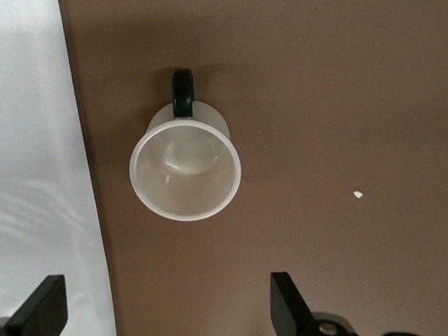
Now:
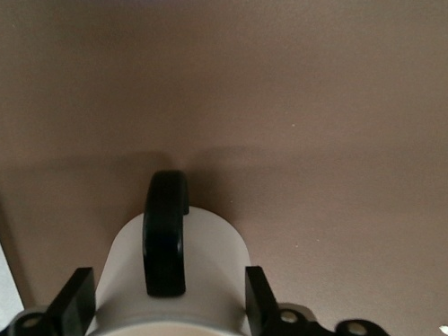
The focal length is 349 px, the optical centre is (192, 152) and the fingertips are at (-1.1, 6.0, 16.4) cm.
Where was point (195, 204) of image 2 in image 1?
[198, 99]
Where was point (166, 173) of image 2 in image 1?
[183, 70]
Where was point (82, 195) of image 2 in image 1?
[132, 98]
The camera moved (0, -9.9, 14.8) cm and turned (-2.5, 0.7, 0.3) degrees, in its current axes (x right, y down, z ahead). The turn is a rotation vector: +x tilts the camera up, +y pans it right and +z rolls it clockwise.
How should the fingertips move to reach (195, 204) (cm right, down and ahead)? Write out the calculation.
Match in image 1: (198, 99)
Lens distortion: small
With the camera's turn undone = (198, 99) rotated by (2.5, -0.7, -0.3) degrees = (193, 83)
Parallax in y = 83 - 204 = -121 px
Pixels from centre = 83 - 152 = -69 px
Depth = (focal length * move down - pixels from centre * move ahead) / parallax = (349 * (-9.9) - (-69) * 14.8) / (-121) = (-3455.1 - (-1021.2)) / (-121) = -2433.9 / (-121) = 20.1 cm
Right of the camera = (x - centre x) * depth / focal length = (195 - 192) * 20.1 / 349 = 0.2 cm
Down from the camera = (y - centre y) * depth / focal length = (204 - 152) * 20.1 / 349 = 3.0 cm
From the fingertips = (right, down, depth) - fingertips = (0.2, 3.0, 20.1) - (-1.1, 6.0, 16.4) = (1.3, -3.0, 3.7) cm
If I closed now, would that point be between the fingertips? no
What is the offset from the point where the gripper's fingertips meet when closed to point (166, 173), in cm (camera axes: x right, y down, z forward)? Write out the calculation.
Match in image 1: (183, 70)
Lens distortion: small
With the camera's turn undone = (183, 70) rotated by (2.5, -0.7, -0.3) degrees = (178, 54)
Parallax in y = 54 - 173 = -119 px
Pixels from centre = 54 - 152 = -98 px
Depth = (focal length * move down - pixels from centre * move ahead) / parallax = (349 * (-9.9) - (-98) * 14.8) / (-119) = (-3455.1 - (-1450.4)) / (-119) = -2004.7 / (-119) = 16.8 cm
Right of the camera = (x - centre x) * depth / focal length = (166 - 192) * 16.8 / 349 = -1.3 cm
Down from the camera = (y - centre y) * depth / focal length = (173 - 152) * 16.8 / 349 = 1.0 cm
From the fingertips = (right, down, depth) - fingertips = (-1.3, 1.0, 16.8) - (-1.1, 6.0, 16.4) = (-0.2, -5.0, 0.4) cm
If I closed now, would that point be between the fingertips? no
